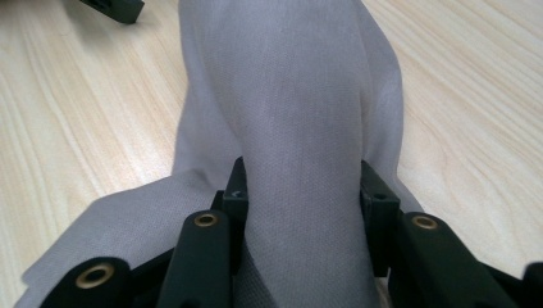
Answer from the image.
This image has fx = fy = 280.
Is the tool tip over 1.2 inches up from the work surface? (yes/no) yes
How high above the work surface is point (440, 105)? 0.0 inches
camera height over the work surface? 5.8 inches
